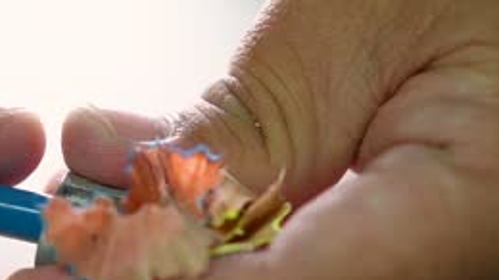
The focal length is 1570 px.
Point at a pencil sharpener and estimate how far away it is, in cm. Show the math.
Location: (79, 200)
Edges: (35, 263), (95, 183)
Size in pixels = √((95 − 35)² + (263 − 183)²) = 100 px
Actual size ≈ 1.5 cm
Depth = focal length × actual size ÷ size in pixels = 1570 × 1.5 ÷ 100 = 23.6 cm
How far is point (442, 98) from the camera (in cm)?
22.5
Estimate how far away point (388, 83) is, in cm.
23.8
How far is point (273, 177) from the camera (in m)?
0.242
